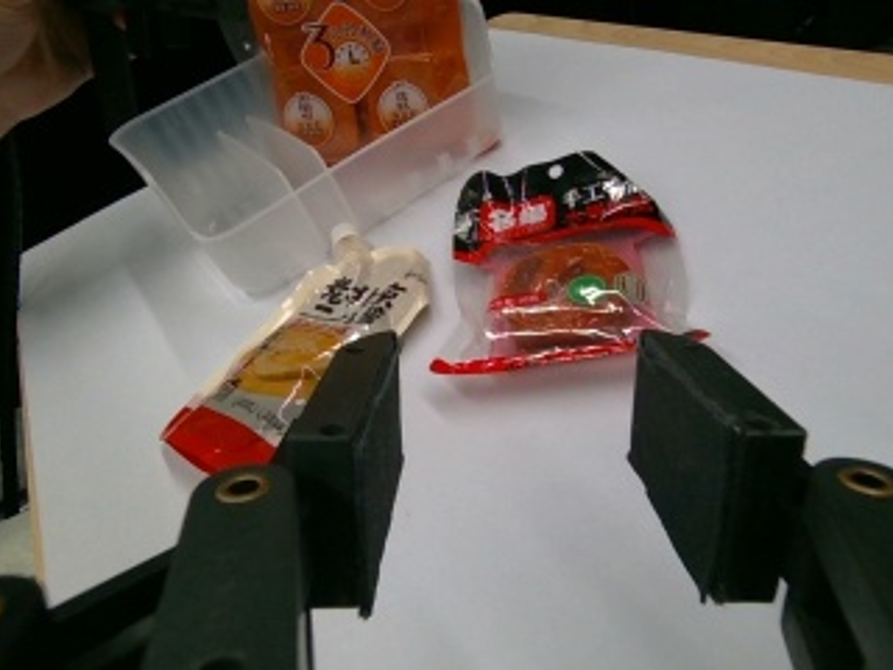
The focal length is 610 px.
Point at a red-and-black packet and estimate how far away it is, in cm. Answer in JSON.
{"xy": [567, 263], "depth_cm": 28.3}
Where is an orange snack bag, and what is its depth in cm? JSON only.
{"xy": [358, 65], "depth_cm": 40.6}
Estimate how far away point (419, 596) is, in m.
0.209
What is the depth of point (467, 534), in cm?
22.1
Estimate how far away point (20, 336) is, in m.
0.432
